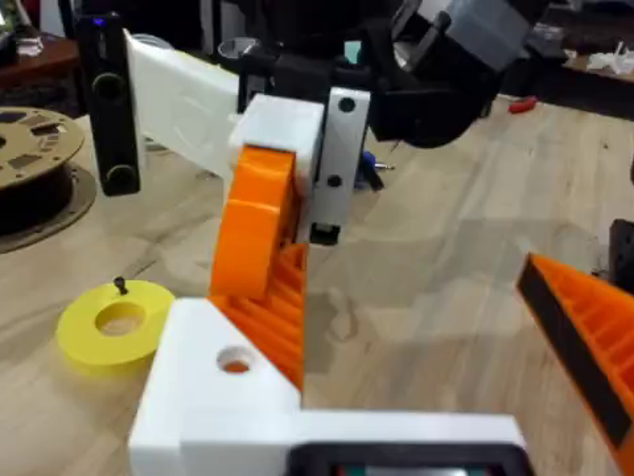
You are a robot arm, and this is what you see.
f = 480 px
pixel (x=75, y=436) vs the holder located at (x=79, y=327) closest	pixel (x=75, y=436)
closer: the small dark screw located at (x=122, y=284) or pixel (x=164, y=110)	pixel (x=164, y=110)
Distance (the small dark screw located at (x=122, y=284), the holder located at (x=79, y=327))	4 cm
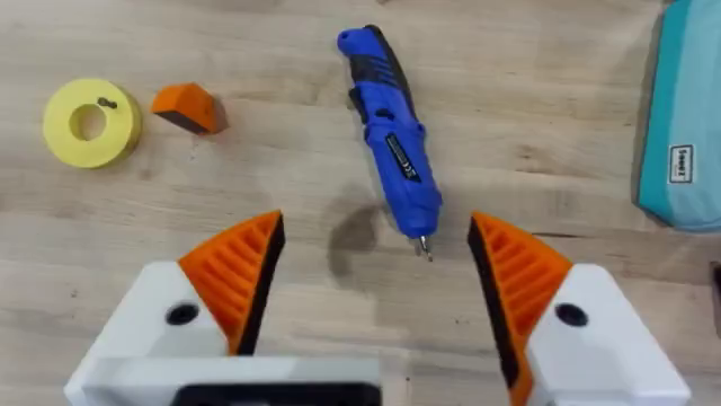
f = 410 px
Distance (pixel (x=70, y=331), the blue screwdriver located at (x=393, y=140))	37 cm
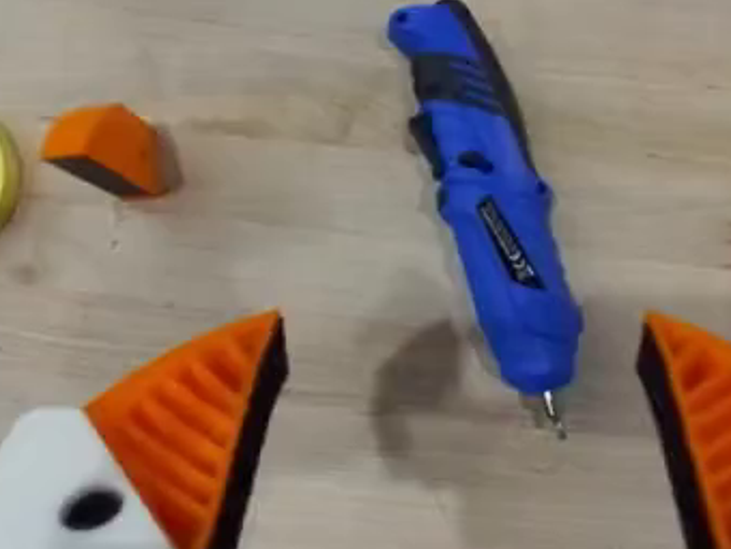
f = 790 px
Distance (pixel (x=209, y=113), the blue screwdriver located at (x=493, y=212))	17 cm
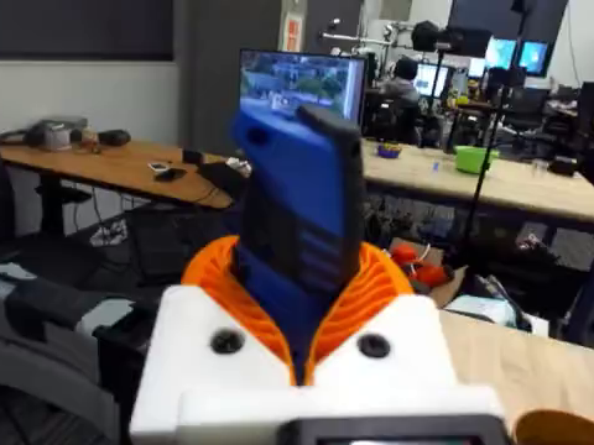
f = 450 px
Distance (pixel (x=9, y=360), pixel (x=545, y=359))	78 cm
